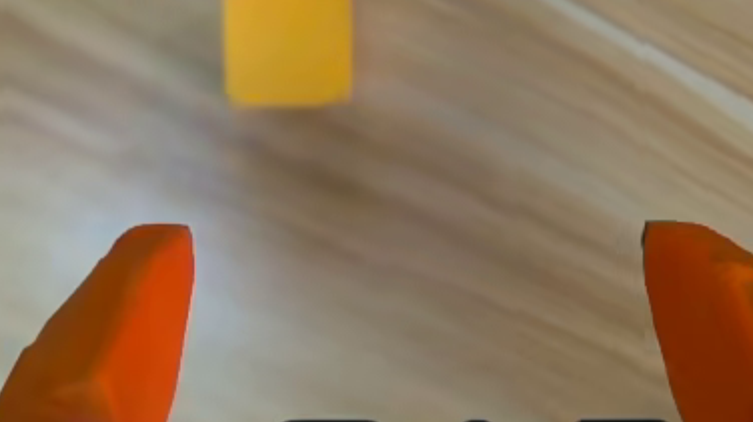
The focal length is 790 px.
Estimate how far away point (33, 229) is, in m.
0.28
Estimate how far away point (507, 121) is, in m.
0.30
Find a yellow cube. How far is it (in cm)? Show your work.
Position in the image: (289, 29)
Edge pixels: (225, 43), (351, 43)
Size in pixels = 351 - 225 = 126 px
Actual size ≈ 4.5 cm
Depth = focal length × actual size / size in pixels = 790 × 4.5 / 126 = 28.2 cm
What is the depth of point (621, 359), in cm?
32.2
